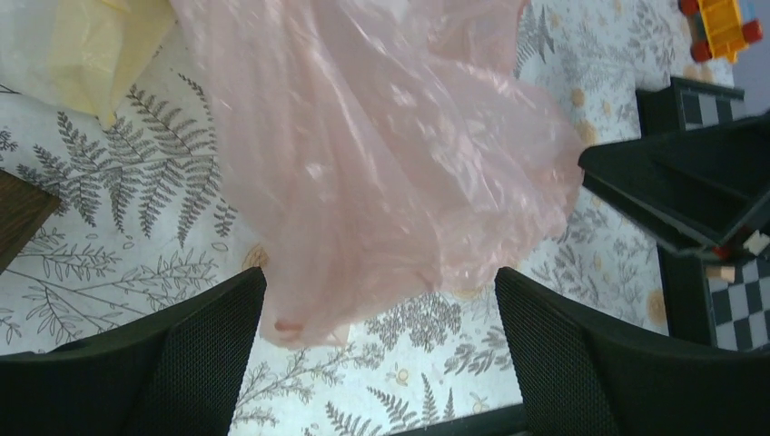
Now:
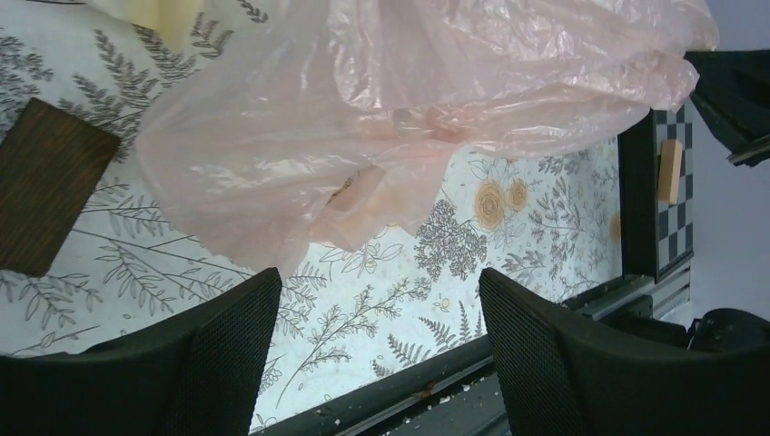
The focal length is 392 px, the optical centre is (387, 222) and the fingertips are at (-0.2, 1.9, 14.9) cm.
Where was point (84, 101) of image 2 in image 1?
[39, 166]
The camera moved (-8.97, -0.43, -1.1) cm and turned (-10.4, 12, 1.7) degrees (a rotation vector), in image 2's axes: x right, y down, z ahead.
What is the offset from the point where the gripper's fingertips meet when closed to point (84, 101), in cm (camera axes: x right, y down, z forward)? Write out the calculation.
Same point in image 1: (39, 166)
Lens distortion: small
With the camera's turn undone = (39, 166) rotated by (10.4, -12, -1.7) degrees = (-173, 80)
Parallax in x = -173 - 84 = -257 px
Pixels from centre = -173 - 387 = -560 px
Depth = (focal length * move right - pixels from centre * move ahead) / parallax = (392 * (-8.97) - (-560) * (-1.1)) / (-257) = (-3516.24 - 616) / (-257) = -4132.24 / (-257) = 16.1 cm
Right of the camera ≈ -12.6 cm
Down from the camera ≈ -5.0 cm
Offset = (right, down, depth) - fingertips = (-12.6, -5.0, 16.1) - (-0.2, 1.9, 14.9) = (-12.4, -6.9, 1.2) cm
Would closing now pinch that exact spot? no
